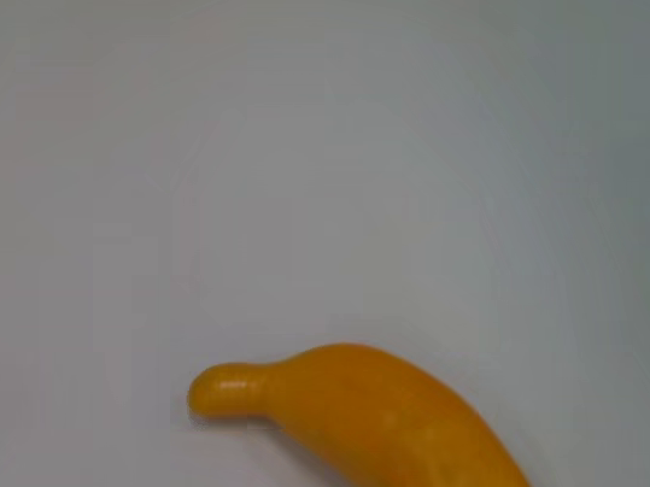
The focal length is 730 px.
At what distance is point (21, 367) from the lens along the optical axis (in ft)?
0.82

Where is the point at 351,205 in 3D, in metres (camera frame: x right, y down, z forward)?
(0.011, -0.016, 0.301)

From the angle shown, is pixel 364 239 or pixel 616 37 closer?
pixel 364 239

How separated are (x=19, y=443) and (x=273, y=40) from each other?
235 millimetres

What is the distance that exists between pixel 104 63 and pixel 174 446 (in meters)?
0.21

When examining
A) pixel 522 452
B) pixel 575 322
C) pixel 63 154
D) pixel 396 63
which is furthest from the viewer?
pixel 396 63

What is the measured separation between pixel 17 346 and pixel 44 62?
17.3 centimetres

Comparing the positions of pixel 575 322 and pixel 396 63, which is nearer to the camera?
pixel 575 322

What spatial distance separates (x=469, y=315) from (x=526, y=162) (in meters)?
0.09

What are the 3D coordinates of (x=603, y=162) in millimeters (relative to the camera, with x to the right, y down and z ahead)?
(120, -35, 322)

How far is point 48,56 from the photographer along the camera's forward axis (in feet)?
1.22

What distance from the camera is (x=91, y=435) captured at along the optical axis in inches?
9.15

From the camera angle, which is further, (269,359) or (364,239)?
(364,239)

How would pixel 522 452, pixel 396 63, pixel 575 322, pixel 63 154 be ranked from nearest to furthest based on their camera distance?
pixel 522 452
pixel 575 322
pixel 63 154
pixel 396 63

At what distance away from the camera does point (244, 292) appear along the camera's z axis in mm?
271

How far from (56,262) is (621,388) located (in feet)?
0.68

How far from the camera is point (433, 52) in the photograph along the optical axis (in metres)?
0.38

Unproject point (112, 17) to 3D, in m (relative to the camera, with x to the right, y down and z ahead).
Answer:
(-0.113, -0.120, 0.394)

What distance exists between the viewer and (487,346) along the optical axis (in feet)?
0.84

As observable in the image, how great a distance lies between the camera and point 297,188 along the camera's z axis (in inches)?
12.10

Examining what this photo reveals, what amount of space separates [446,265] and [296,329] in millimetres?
64

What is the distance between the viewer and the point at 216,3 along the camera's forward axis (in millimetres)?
404

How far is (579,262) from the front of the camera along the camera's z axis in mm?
283
